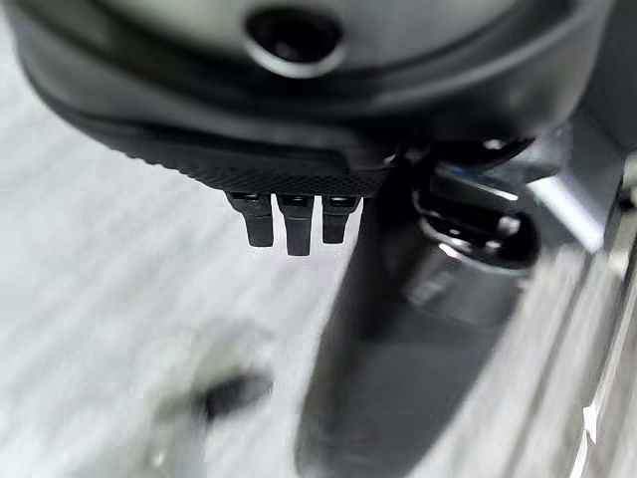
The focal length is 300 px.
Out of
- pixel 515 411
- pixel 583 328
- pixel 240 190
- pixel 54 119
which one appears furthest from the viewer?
pixel 583 328

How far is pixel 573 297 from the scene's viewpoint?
2.864ft

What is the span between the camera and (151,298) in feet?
1.770

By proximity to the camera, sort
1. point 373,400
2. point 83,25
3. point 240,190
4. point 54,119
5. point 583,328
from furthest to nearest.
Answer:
point 583,328
point 54,119
point 240,190
point 373,400
point 83,25

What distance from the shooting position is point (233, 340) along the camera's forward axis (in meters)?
0.569

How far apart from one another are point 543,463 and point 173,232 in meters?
1.001

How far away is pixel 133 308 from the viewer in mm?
528

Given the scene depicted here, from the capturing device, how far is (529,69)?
4.4 centimetres

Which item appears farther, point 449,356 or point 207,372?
point 207,372

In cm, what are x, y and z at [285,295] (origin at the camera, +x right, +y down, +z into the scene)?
(-9.7, 9.2, 61.4)

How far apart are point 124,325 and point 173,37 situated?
1.969 ft

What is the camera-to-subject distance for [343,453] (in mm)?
80

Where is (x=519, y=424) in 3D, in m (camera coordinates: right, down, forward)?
(0.452, 0.424, 0.730)

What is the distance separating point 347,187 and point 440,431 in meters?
0.061

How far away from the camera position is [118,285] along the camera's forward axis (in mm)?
527

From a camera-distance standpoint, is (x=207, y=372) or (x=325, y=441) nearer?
(x=325, y=441)

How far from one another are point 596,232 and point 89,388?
1064 mm

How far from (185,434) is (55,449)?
190 mm

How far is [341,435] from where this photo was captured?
7.8 cm

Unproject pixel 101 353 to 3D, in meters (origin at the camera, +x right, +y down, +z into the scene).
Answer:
(-0.386, 0.172, 0.502)

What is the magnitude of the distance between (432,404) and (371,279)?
3.1 centimetres

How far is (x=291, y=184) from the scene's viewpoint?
8.2cm

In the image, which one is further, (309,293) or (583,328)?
(583,328)
